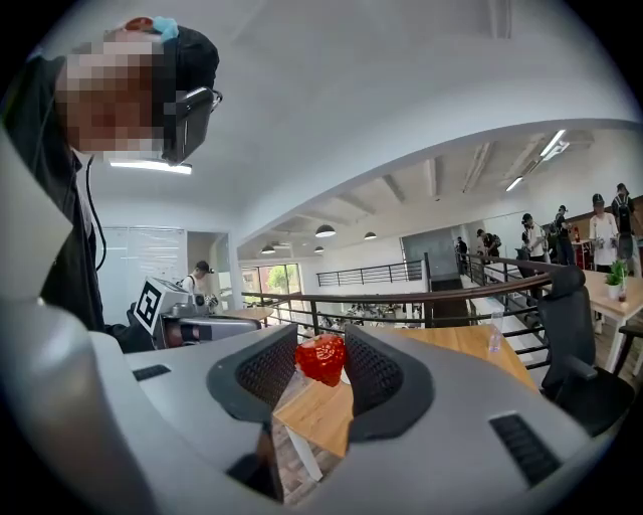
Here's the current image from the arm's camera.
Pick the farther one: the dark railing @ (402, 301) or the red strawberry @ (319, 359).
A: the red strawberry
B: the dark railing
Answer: B: the dark railing
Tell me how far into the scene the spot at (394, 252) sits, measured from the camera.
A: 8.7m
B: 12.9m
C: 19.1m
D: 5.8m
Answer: D: 5.8m
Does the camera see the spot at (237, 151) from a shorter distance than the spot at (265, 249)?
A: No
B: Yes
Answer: B: Yes
